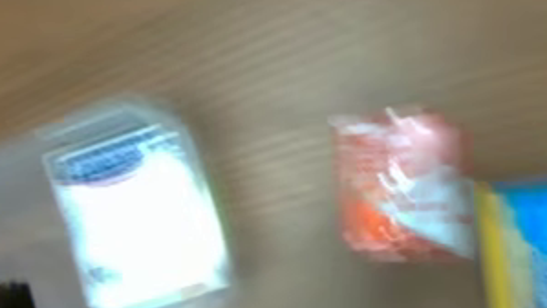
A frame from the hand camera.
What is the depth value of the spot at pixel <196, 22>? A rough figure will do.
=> 44 centimeters
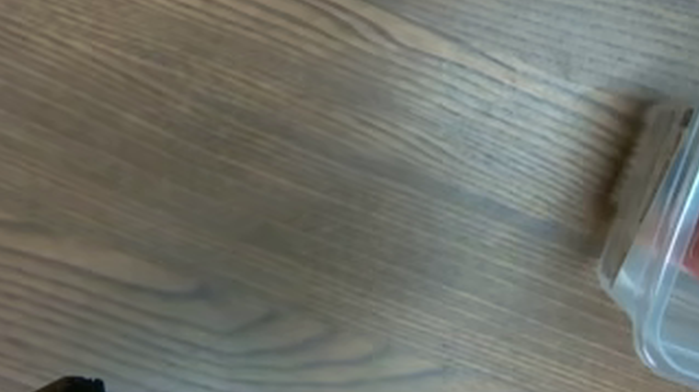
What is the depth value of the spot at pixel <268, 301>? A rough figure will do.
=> 38 centimeters
